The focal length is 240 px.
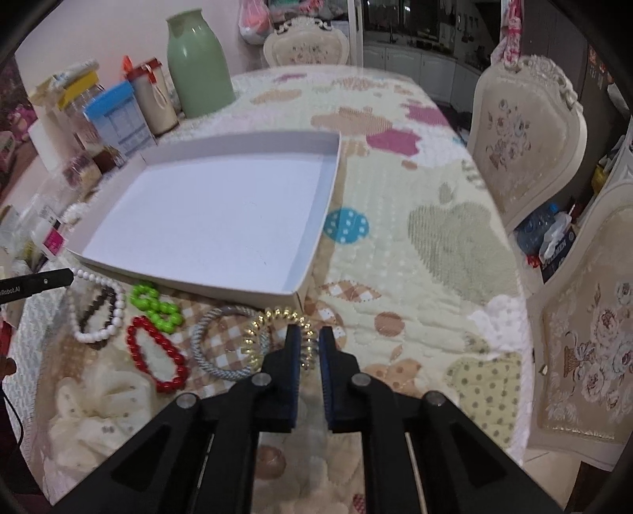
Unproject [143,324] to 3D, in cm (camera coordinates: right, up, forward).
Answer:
(-13.5, -4.5, 16.7)

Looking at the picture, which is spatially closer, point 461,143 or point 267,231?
point 267,231

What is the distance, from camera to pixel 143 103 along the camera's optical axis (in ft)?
1.05

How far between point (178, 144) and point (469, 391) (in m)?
0.44

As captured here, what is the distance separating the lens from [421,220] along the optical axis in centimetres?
20.5

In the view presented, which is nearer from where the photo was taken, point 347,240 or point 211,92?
point 347,240

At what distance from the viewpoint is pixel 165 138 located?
394 mm

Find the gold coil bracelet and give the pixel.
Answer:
(272, 316)

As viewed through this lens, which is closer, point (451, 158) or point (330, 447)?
point (330, 447)

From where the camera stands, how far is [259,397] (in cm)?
7.1

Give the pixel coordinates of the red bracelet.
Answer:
[156, 354]

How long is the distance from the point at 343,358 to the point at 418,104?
51.6 centimetres

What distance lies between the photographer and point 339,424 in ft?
0.21

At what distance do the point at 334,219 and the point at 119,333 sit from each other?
9.01 inches

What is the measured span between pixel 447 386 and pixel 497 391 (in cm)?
4.5

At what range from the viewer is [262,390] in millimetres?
71

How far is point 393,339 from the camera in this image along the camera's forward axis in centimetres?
15.3

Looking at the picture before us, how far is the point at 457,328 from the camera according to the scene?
0.15m

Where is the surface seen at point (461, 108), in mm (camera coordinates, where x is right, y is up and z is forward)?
(1810, 1887, 1897)
